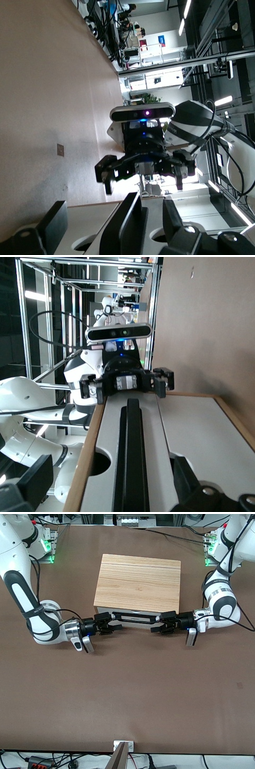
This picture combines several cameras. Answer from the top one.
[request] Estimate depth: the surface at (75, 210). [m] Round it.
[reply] ~0.34 m
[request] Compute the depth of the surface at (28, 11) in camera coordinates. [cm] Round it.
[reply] ~38 cm
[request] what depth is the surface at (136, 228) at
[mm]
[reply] ~211 mm
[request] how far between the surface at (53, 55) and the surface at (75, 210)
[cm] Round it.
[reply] ~33 cm
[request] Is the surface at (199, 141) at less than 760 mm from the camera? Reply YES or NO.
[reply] YES
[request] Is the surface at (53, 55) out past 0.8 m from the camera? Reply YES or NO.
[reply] NO
